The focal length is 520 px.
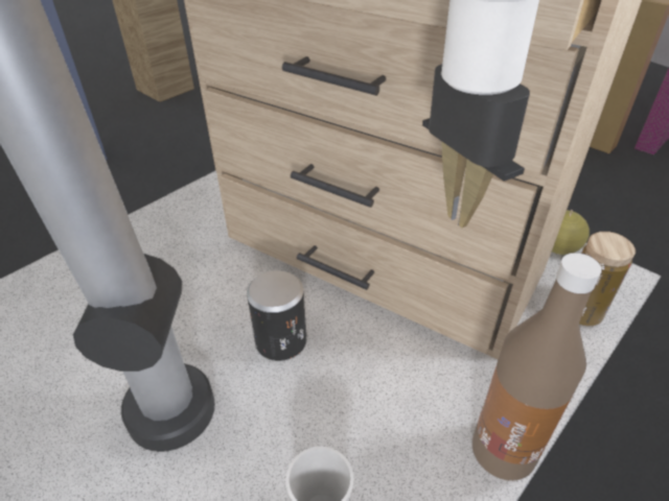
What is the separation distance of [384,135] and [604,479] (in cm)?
108.0

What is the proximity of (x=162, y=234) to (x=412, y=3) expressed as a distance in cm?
64.2

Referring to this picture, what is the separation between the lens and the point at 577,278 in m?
0.41

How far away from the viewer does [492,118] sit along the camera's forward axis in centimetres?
34.8

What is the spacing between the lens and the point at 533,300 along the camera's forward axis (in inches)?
31.54

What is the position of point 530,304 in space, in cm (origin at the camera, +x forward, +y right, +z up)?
(79.5, 30.1, -8.3)

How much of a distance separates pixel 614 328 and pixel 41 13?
2.563 ft

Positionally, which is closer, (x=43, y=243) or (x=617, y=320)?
(x=617, y=320)

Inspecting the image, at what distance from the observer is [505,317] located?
665 millimetres

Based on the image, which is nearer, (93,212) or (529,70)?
(93,212)

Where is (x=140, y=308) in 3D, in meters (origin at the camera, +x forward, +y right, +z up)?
(0.491, -0.184, -0.055)

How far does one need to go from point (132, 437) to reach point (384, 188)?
0.43 m

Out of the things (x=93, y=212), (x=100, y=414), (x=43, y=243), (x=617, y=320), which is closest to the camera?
(x=93, y=212)

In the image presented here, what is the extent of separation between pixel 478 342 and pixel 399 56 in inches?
15.33

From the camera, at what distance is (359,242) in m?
0.72

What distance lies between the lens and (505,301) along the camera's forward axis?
699 millimetres

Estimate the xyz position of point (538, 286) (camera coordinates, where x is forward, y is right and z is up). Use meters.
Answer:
(0.823, 0.325, -0.057)

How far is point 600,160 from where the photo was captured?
2.28m

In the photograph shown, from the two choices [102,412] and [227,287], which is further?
[227,287]

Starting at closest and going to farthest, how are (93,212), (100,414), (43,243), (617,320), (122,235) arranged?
(93,212), (122,235), (100,414), (617,320), (43,243)

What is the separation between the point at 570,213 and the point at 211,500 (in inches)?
26.57

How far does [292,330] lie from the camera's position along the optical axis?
68.0 centimetres

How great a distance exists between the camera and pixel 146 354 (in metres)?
0.51
